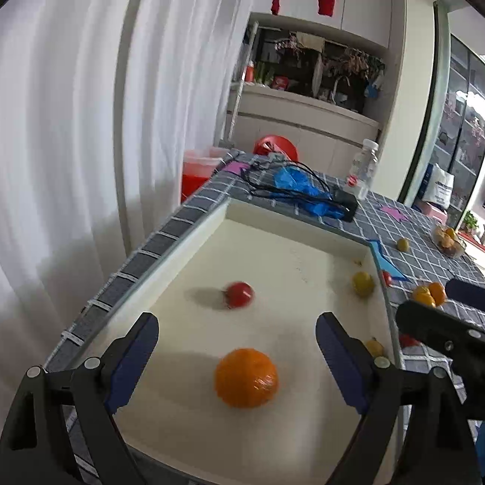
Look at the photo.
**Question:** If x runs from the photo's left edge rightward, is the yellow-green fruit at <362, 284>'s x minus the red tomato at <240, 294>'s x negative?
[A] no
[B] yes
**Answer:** A

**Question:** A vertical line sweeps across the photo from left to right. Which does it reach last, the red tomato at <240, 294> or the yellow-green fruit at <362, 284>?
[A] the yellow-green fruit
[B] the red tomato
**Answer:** A

